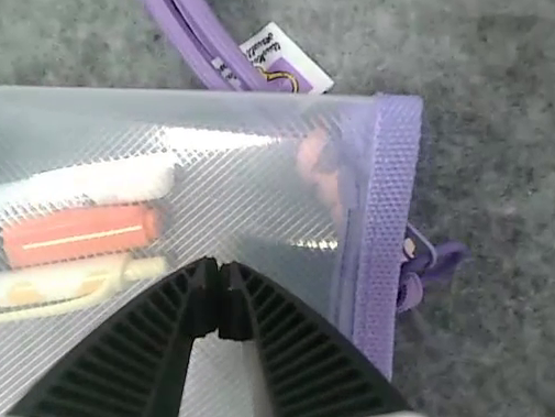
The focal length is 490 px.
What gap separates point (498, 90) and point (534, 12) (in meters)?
0.027

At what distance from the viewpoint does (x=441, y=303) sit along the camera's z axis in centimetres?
13.8

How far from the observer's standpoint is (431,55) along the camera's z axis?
14.7 centimetres

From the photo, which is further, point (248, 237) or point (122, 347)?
point (248, 237)

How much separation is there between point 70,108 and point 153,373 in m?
0.087

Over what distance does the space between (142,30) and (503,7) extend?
109mm

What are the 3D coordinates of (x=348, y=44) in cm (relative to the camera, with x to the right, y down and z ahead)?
(2.1, -4.9, 14.8)

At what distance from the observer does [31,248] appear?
0.139 metres

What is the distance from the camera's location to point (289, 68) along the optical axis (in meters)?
0.147

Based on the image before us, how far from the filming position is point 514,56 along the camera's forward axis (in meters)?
0.146

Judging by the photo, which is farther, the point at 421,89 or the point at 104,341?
the point at 421,89

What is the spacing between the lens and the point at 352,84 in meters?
0.146

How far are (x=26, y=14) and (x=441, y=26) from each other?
12.7 cm

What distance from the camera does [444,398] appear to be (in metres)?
0.135

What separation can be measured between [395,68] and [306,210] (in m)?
0.050

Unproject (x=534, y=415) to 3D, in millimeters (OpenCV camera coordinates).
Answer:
(67, 54, 134)

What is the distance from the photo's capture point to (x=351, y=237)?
0.137 m

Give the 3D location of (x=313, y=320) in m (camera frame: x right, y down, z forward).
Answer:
(0.008, 0.024, 0.107)

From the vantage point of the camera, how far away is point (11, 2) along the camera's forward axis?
5.98 inches

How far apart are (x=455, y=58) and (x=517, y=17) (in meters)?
0.022

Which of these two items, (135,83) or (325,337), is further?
(135,83)
